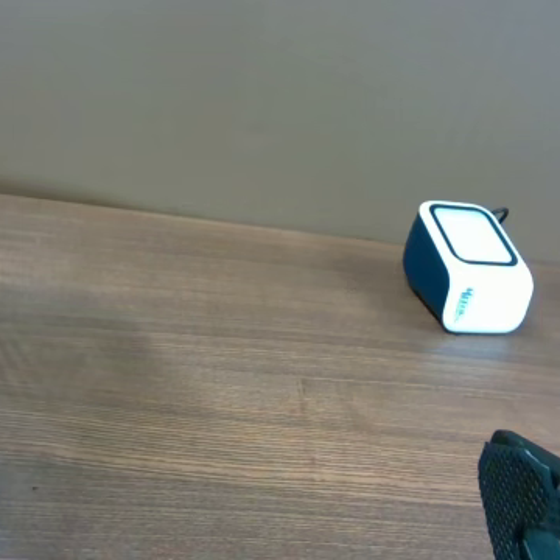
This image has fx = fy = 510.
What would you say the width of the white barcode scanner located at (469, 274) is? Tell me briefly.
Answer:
Width-wise, the white barcode scanner located at (469, 274) comes in at 11.7 centimetres.
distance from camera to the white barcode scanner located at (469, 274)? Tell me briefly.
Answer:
The z-distance from the camera to the white barcode scanner located at (469, 274) is 45.6 centimetres.
